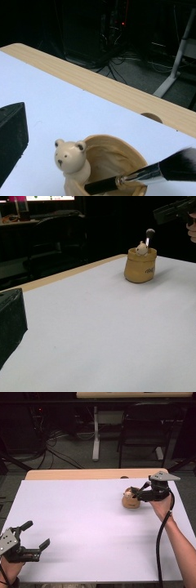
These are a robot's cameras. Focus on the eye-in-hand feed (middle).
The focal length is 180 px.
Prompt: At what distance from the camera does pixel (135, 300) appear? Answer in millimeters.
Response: 397

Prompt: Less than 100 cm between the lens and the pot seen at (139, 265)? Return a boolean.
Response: true

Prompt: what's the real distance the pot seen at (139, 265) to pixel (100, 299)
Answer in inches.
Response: 5

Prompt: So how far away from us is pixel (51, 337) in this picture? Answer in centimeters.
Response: 30

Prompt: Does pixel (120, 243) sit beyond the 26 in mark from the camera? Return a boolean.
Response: true

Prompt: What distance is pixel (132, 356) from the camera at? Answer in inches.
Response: 10

